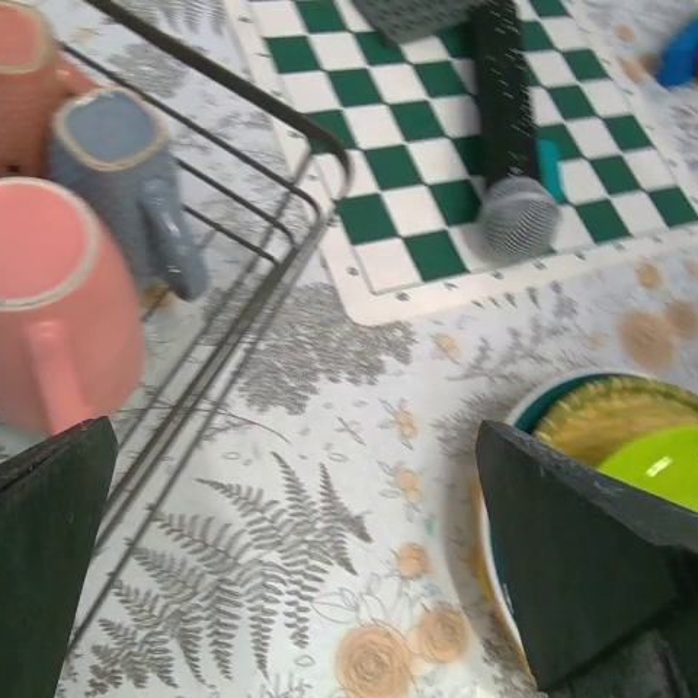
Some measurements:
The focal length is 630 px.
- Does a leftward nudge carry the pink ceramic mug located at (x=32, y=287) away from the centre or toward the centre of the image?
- away from the centre
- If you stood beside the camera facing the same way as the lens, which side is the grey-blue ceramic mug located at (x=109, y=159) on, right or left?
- left
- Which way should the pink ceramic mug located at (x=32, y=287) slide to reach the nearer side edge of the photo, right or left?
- left
